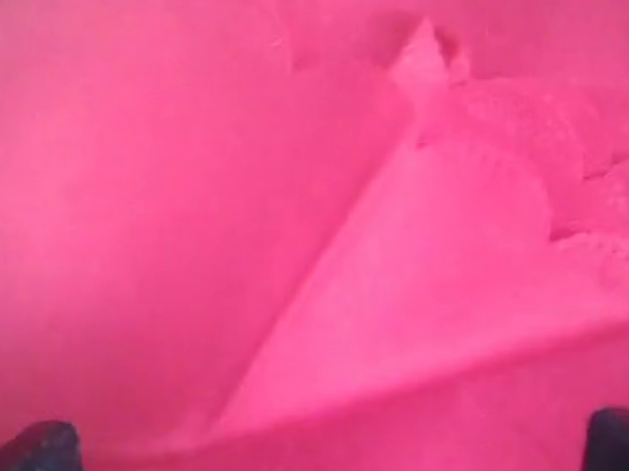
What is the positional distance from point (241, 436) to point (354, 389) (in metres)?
0.030

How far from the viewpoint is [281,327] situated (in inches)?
7.97

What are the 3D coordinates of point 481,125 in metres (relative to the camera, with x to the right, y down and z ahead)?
(0.041, -0.027, 0.205)

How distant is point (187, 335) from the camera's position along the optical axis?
201 millimetres

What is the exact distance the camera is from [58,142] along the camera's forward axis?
0.671 feet

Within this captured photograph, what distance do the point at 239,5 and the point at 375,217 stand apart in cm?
6.9

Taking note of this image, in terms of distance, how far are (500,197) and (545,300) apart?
0.028 metres

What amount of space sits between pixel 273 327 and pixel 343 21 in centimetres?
8.4

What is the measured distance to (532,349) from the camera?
0.213 m

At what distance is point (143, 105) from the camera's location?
20.7cm

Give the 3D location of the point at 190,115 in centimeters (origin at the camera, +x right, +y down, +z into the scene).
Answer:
(-3.1, -3.0, 20.7)

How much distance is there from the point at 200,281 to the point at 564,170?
3.66 inches

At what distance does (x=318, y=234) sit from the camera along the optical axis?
20.1 centimetres

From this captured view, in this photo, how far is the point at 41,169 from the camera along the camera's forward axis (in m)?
0.203

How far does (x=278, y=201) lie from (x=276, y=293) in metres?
0.023

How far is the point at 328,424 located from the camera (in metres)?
0.210

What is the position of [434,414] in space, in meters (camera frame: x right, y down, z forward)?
(0.031, 0.047, 0.215)

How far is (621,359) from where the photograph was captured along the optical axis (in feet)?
0.711
